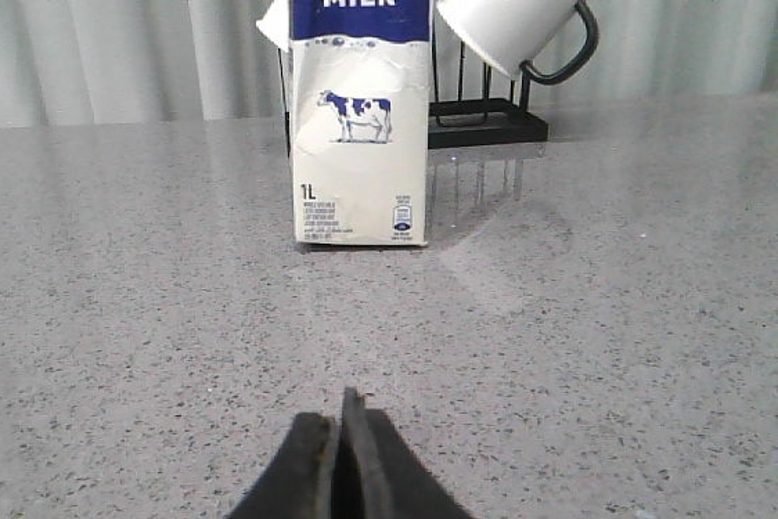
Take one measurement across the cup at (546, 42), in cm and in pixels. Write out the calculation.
True span ≈ 10.0 cm
Edges: (464, 42), (597, 42)
Span in pixels = 597 − 464 = 133 px
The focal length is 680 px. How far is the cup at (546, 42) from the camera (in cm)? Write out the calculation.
Distance from the camera = focal length × true span ÷ span in pixels = 680 × 10.0 ÷ 133 = 51.1 cm
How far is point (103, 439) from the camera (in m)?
0.244
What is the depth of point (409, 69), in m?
0.341
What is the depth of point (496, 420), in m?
0.243
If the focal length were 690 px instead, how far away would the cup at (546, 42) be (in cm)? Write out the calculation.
Distance from the camera = focal length × true span ÷ span in pixels = 690 × 10.0 ÷ 133 = 51.9 cm
